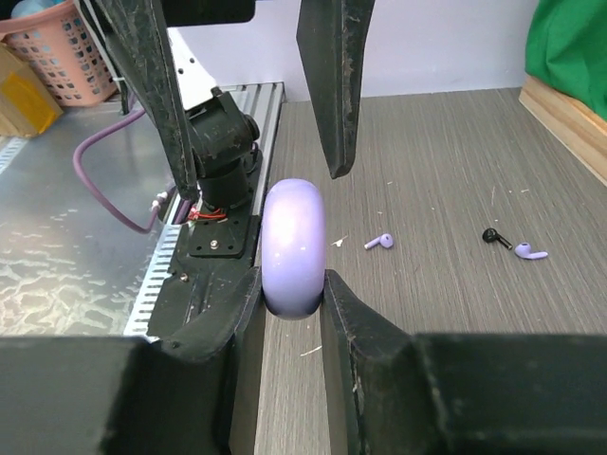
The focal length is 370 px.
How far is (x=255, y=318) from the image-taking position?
10.9cm

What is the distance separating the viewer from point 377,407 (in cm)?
5.3

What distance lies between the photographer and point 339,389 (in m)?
0.08

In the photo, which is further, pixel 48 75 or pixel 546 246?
pixel 48 75

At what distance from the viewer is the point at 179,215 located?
0.51 metres

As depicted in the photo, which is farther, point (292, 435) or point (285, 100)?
point (285, 100)

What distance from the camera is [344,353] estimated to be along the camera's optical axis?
0.227ft

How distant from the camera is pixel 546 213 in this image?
17.15 inches

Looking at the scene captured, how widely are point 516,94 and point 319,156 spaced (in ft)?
1.12

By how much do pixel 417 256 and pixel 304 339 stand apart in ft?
0.52

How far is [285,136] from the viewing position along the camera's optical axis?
599 millimetres

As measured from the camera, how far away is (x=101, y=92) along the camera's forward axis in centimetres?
72.1

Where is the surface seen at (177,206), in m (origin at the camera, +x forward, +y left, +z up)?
(0.520, 0.169, 0.036)

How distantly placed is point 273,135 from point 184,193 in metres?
0.50

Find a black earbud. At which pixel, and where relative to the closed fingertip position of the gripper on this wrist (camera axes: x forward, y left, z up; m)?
[495,236], offset (0.267, -0.224, 0.012)

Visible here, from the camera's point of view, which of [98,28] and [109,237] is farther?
[98,28]

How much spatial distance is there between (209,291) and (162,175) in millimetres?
237

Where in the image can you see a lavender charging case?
(294, 246)

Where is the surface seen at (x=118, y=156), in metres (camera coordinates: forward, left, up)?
(0.616, 0.300, 0.125)
